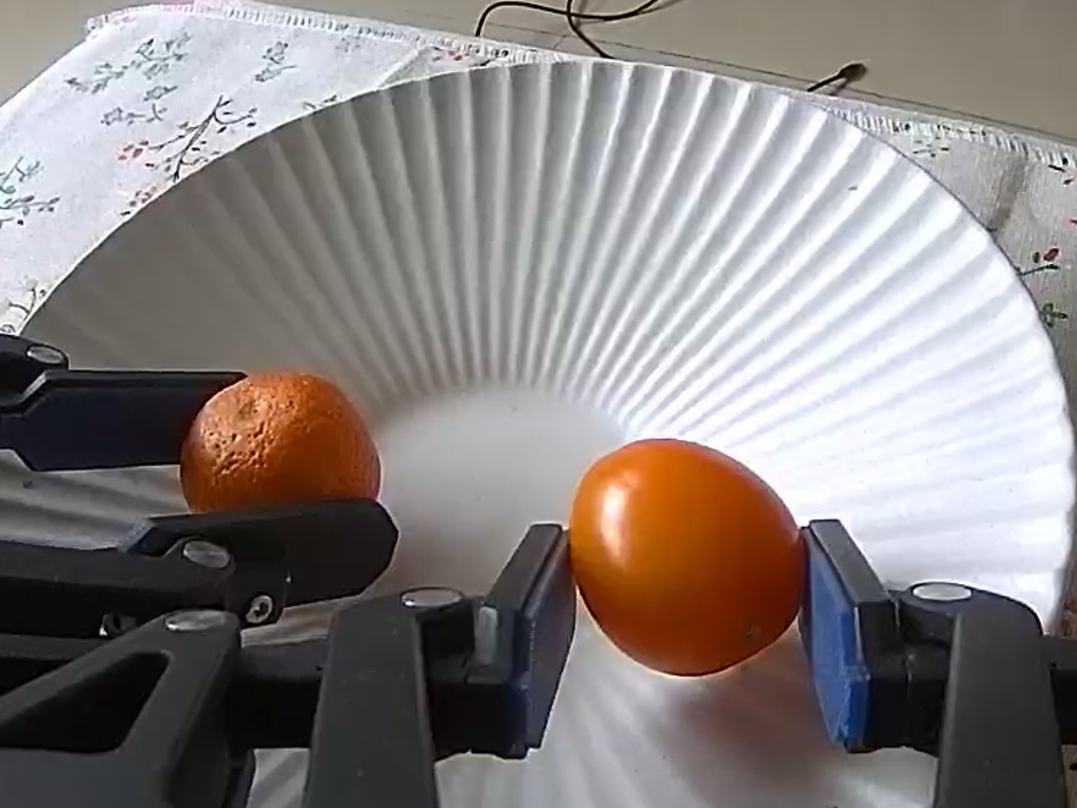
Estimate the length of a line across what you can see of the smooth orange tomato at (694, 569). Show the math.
Physical span ≈ 3.3 cm
Opposite edges: (631, 443), (740, 661)
Span in pixels = √((740 - 631)² + (661 - 443)²) = 244 px
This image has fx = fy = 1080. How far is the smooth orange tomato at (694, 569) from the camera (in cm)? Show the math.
Distance = focal length × physical span / span in pixels = 1080 × 3.3 / 244 = 14.6 cm
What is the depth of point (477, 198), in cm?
24.3
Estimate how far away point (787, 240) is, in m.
0.220
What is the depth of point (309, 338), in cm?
22.7
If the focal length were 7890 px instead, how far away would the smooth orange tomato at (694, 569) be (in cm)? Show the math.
Distance = focal length × physical span / span in pixels = 7890 × 3.3 / 244 = 106.7 cm
